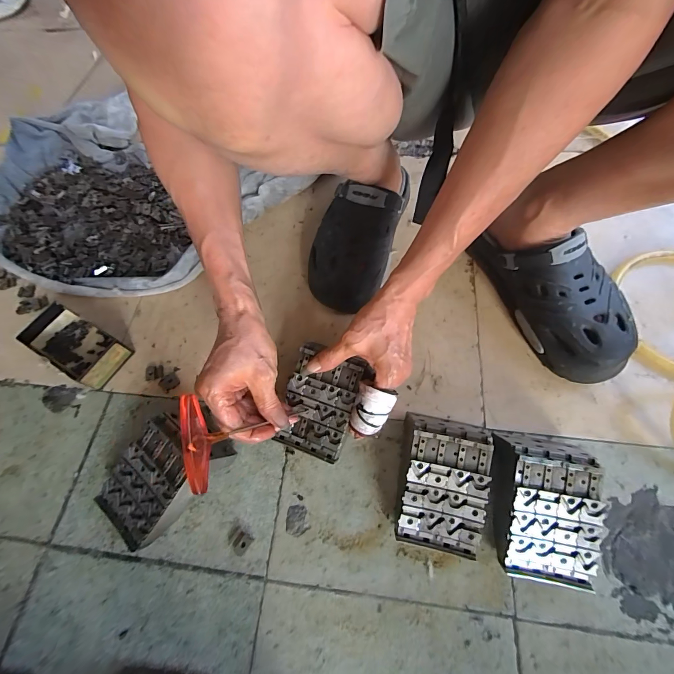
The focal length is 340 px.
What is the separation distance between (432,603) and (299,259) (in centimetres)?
46.6

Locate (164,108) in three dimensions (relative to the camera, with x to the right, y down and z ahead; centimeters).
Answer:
(-7.6, -10.0, 14.9)

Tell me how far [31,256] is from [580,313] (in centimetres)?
81.0

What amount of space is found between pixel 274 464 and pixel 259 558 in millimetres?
95

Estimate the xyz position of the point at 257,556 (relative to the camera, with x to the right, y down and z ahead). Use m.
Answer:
(-0.085, 0.236, 0.365)

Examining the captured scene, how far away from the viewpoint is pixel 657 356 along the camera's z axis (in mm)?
427

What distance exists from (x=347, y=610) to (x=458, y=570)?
0.391ft

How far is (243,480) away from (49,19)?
153.7 centimetres

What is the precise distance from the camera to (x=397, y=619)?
336 mm

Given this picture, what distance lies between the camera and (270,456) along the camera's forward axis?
1.345ft

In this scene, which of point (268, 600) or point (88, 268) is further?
point (88, 268)

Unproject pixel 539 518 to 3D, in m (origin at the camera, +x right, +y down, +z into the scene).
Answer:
(0.196, 0.176, 0.328)

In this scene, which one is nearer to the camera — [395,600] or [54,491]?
[395,600]

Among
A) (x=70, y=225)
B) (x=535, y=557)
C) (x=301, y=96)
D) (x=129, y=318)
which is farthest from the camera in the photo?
(x=70, y=225)

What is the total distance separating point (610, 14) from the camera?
0.674 ft

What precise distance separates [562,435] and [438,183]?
0.340m

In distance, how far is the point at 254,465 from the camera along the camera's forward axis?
407mm

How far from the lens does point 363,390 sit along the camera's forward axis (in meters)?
0.358

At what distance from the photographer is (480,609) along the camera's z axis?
0.335m

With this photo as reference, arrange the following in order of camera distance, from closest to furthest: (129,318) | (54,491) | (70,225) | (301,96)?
(301,96)
(54,491)
(129,318)
(70,225)

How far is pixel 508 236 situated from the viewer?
0.433m

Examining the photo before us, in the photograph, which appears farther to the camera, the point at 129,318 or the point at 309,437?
the point at 129,318

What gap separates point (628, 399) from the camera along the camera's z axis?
1.356ft
